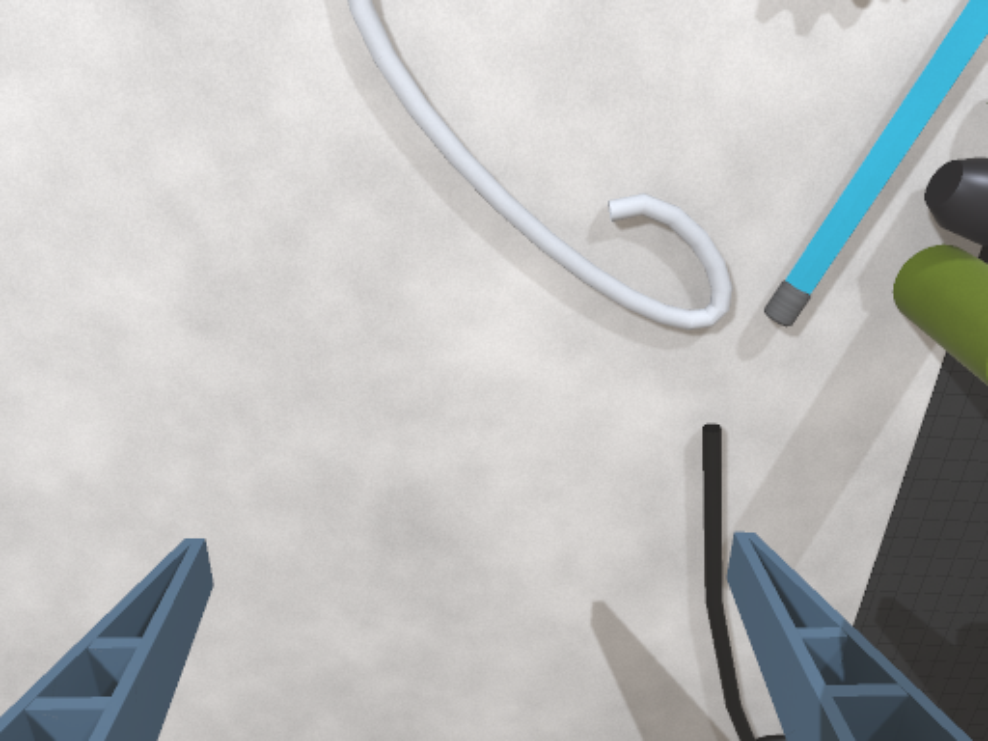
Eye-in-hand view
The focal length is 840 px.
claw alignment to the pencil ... 11.4cm right / 4.0cm up
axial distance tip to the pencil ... 11.7cm
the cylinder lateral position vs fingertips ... 13.1cm right
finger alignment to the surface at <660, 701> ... 7.4cm right / 17.6cm down
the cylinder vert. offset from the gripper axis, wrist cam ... 0.6cm up
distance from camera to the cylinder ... 22.9cm
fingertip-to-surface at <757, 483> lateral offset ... 9.8cm right
